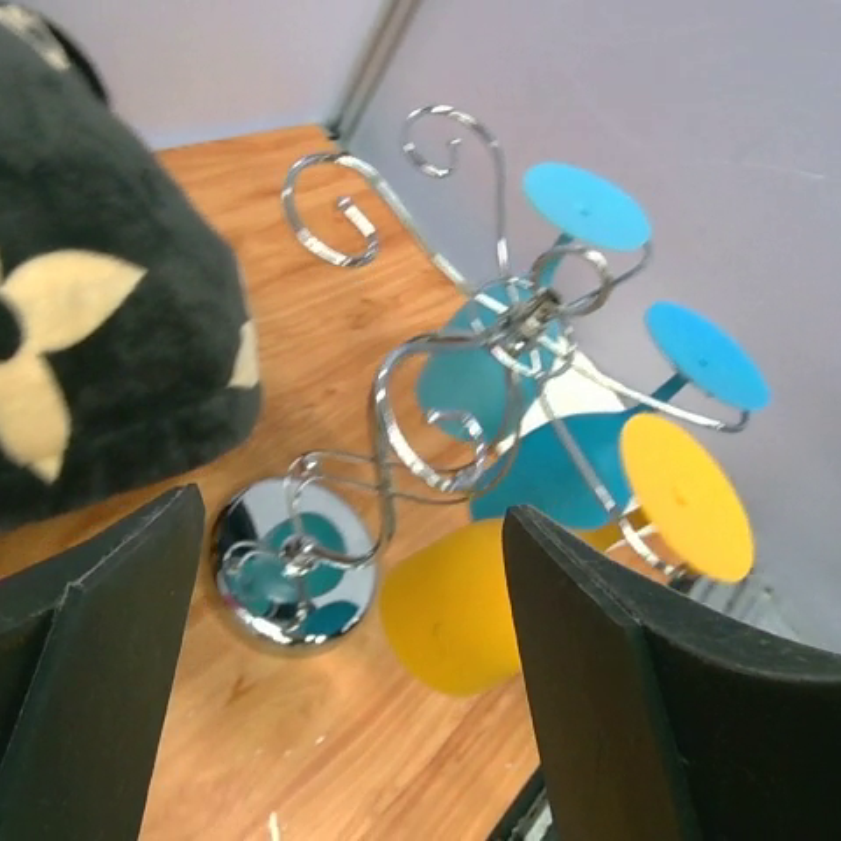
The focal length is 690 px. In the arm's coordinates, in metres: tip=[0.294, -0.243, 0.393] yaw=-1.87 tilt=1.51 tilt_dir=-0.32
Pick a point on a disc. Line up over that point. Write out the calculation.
Disc: at (586, 205)
Going straight down, the gripper lands at: (122, 776)
Offset right in the image ≈ 0.150 m
Offset up in the image ≈ 0.247 m
Image right, in the arm's axes = (cos(yaw), sin(yaw)) = (cos(-1.87), sin(-1.87)) = (-0.295, -0.956)
Image up, in the arm's axes = (-sin(yaw), cos(yaw)) = (0.956, -0.295)
Move = offset right · image right + offset up · image up = 0.150 · (-0.295, -0.956) + 0.247 · (0.956, -0.295) = (0.192, -0.216) m
Target = tip + move = (0.294, -0.243) + (0.192, -0.216) = (0.486, -0.459) m
Distance to move = √(0.192² + (-0.216)²) = 0.289 m
Lined up already (within 0.02 m)? 0.289 ≥ 0.02, so no
